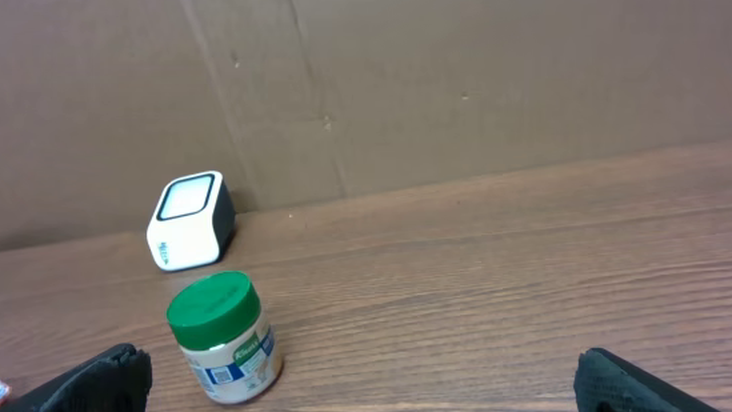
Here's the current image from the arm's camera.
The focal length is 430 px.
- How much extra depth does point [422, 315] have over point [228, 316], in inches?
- About 3.0 inches.
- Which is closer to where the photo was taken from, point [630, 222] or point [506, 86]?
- Point [630, 222].
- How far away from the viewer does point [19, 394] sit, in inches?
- About 16.3 inches.
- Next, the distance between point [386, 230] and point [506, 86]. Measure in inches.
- About 9.5 inches.
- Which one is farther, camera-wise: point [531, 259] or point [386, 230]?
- Point [386, 230].
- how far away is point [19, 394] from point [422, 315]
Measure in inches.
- About 15.5 inches.
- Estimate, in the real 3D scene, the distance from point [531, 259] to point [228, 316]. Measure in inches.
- About 11.1 inches.
